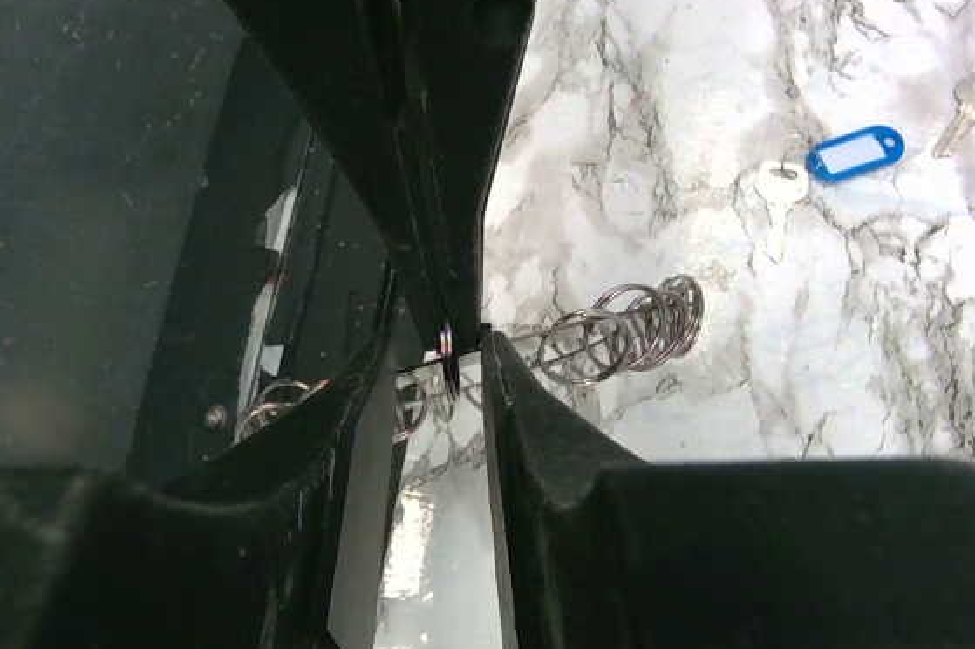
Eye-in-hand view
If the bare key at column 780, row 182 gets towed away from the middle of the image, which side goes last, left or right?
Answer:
left
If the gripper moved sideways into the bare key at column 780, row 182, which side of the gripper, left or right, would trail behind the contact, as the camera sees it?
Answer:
left
